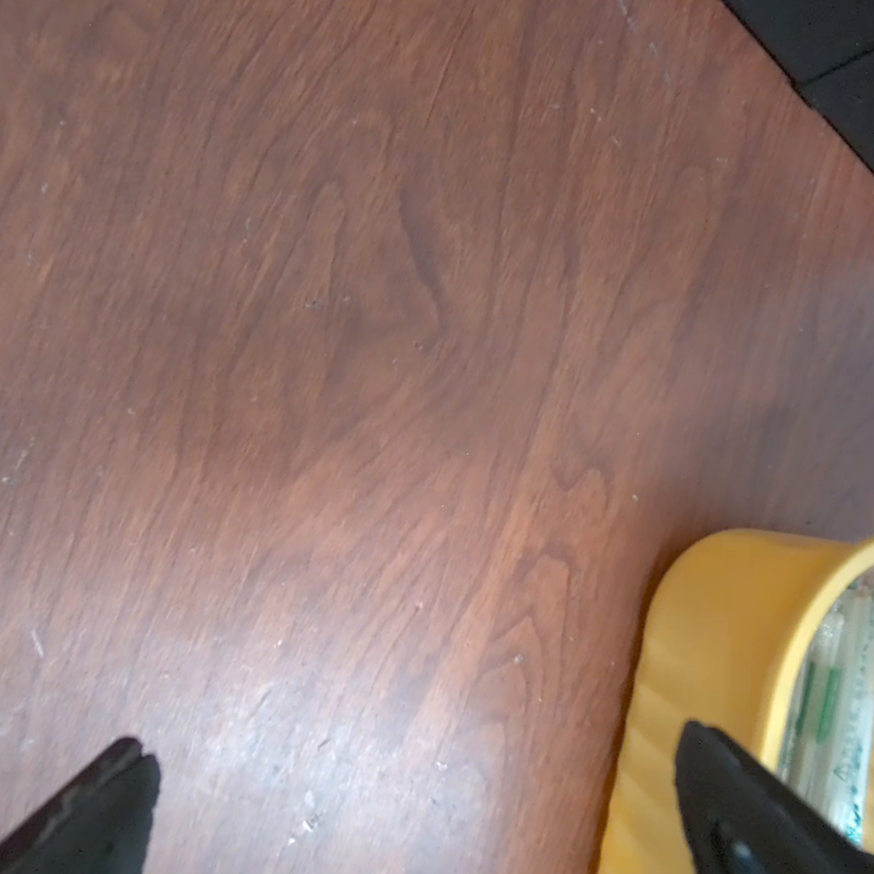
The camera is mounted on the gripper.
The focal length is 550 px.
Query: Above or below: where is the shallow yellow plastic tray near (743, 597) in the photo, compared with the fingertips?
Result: above
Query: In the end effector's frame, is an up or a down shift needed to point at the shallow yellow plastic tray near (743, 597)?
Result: down
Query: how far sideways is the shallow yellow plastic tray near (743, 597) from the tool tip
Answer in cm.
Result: right: 10.0cm
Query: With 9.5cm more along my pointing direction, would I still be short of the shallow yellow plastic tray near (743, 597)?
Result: no
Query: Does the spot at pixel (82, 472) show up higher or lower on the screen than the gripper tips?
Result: higher
